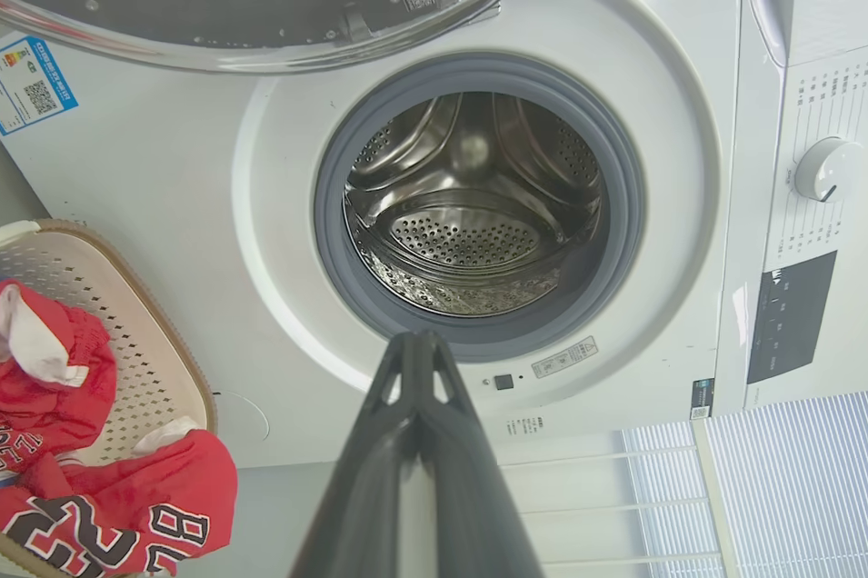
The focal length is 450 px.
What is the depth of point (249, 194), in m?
0.473
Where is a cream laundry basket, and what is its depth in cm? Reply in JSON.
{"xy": [44, 253], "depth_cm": 40.7}
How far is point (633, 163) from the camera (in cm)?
42.5
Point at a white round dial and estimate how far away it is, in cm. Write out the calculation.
Pixel: (828, 166)
Opposite edges: (818, 201), (838, 137)
Apparent size = √((838 − 818)² + (201 − 137)²) = 67 px
Actual size ≈ 5.8 cm
Depth = focal length × actual size / apparent size = 450 × 5.8 / 67 = 39.0 cm
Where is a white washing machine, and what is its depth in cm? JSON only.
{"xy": [461, 184], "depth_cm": 82.6}
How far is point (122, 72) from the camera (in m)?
0.401
